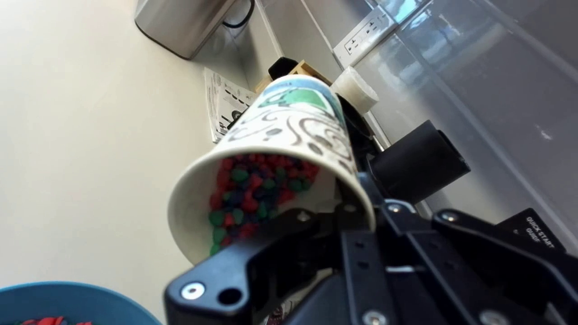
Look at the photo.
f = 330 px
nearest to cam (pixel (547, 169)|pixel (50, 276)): pixel (50, 276)
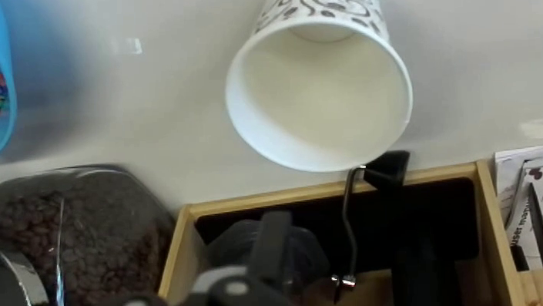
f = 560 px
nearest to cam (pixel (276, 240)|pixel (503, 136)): pixel (276, 240)
